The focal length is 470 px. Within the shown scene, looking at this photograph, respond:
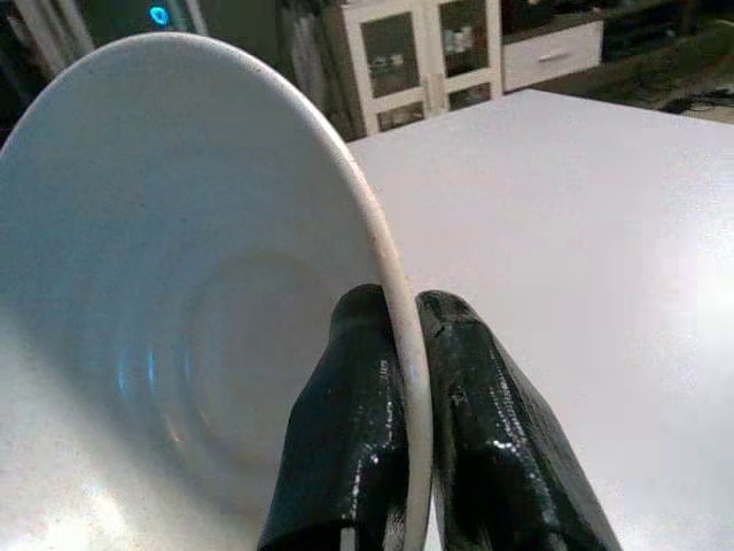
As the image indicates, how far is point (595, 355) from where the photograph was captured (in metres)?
0.24

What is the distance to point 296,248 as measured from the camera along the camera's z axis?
0.407 feet

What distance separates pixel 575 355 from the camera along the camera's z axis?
247mm

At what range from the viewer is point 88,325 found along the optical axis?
142mm

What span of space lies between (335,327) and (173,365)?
0.09 m

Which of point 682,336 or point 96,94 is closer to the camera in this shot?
point 96,94

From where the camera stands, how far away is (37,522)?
0.13m

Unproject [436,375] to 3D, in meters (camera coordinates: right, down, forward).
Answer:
(0.010, 0.015, 0.067)

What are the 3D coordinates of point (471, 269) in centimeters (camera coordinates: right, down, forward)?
(7.6, -0.1, 34.4)

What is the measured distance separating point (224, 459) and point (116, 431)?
34mm

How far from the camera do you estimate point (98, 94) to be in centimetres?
10.6

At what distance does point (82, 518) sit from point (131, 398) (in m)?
0.03

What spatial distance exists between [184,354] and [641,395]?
7.82 inches

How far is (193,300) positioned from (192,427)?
0.04 m

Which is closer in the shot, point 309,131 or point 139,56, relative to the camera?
point 309,131

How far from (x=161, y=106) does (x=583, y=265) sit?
287mm

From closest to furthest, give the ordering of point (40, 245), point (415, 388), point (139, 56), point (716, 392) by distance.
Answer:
point (415, 388) < point (139, 56) < point (40, 245) < point (716, 392)

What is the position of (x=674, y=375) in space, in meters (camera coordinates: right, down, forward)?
(0.145, 0.050, 0.221)

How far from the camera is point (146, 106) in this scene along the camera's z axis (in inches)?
4.28

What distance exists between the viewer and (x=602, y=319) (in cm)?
26.7

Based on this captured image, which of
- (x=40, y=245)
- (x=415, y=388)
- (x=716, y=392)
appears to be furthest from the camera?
(x=716, y=392)

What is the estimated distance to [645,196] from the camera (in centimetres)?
38.4
